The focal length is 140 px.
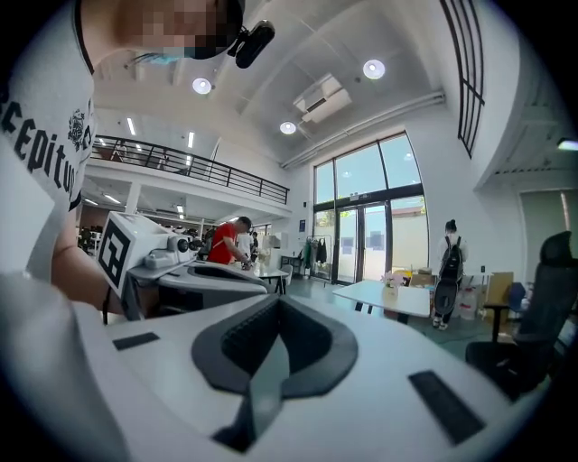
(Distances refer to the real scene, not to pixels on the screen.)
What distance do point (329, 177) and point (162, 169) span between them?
5.791 metres

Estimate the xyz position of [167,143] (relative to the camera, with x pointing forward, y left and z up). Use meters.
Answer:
(4.273, 5.077, 3.764)

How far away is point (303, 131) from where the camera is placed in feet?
14.131

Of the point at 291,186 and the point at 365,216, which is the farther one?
the point at 291,186

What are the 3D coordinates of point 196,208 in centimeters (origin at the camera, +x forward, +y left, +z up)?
(500.8, 356.1, 84.3)

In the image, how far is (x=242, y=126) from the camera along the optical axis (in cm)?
434.2

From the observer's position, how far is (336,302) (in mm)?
2568

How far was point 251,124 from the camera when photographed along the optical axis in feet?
14.497

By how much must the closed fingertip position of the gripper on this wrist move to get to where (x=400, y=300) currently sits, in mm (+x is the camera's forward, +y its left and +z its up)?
(617, -846, -460)

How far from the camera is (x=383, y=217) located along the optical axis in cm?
329.4

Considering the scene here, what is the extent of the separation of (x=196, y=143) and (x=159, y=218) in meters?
3.338

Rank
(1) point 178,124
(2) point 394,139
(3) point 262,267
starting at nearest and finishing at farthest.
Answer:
(3) point 262,267 < (2) point 394,139 < (1) point 178,124

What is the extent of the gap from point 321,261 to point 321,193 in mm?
2528

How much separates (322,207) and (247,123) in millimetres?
4358

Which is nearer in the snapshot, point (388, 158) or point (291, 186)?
point (388, 158)

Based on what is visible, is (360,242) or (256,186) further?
(256,186)

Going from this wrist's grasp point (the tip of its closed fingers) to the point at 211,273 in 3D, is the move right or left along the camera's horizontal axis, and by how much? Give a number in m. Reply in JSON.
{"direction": "left", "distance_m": 0.083}

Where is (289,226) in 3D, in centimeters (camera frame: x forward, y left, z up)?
(569.1, -26.3, 10.2)

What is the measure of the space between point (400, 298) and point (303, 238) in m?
4.253

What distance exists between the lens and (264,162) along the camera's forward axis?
534.6 cm

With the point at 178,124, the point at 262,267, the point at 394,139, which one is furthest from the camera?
the point at 178,124

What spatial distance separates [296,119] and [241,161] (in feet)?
8.469

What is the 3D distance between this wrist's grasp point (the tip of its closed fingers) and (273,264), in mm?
5598

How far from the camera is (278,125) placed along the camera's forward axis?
4.437 meters

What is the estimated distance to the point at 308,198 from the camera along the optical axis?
200.81 inches

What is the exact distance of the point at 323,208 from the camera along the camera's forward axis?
480.1cm

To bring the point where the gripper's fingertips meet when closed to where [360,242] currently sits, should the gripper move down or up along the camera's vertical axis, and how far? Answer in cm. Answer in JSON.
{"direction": "down", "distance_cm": 33.3}
